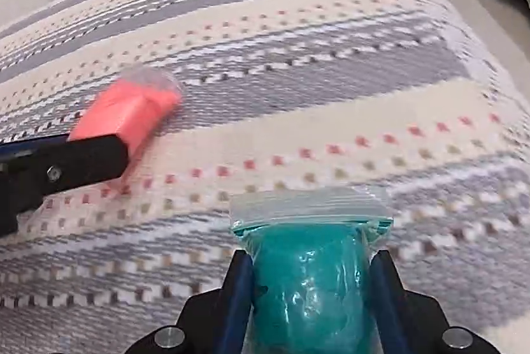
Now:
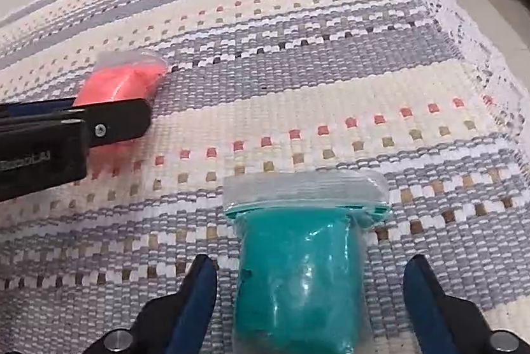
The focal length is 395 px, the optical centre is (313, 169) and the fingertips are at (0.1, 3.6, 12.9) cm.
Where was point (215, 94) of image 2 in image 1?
[224, 112]
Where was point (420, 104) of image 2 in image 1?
[428, 123]
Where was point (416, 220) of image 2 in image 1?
[427, 239]
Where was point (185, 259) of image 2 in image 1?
[199, 279]
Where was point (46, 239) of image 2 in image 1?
[55, 257]
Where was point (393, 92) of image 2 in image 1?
[401, 111]
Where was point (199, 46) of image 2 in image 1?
[206, 62]
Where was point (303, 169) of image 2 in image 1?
[314, 189]
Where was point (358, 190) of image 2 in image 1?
[365, 207]
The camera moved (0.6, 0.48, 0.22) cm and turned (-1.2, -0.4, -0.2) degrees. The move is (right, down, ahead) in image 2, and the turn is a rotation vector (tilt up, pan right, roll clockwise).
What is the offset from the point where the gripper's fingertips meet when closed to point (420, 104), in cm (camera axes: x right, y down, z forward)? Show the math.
In image 1: (428, 123)
Lens distortion: too large to triangulate
Depth by eye: about 17.6 cm
Right of the camera: about 4.9 cm
Down from the camera: about -3.0 cm
Offset = (right, down, depth) - fingertips = (4.9, -3.0, 17.6) - (0.1, 3.6, 12.9) = (4.8, -6.6, 4.7) cm
Is that point where the fingertips would close? no
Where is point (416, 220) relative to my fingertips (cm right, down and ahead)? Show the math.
In image 1: (427, 239)
Lens distortion: too large to triangulate
Depth by eye: about 14.3 cm
Right of the camera = (x - centre x) * depth / focal length = (416 - 313) * 14.3 / 395 = 3.7 cm
Down from the camera = (y - centre y) * depth / focal length = (220 - 169) * 14.3 / 395 = 1.8 cm
Offset = (right, down, depth) - fingertips = (3.7, 1.8, 14.3) - (0.1, 3.6, 12.9) = (3.6, -1.8, 1.4) cm
Is that point where the fingertips would close? no
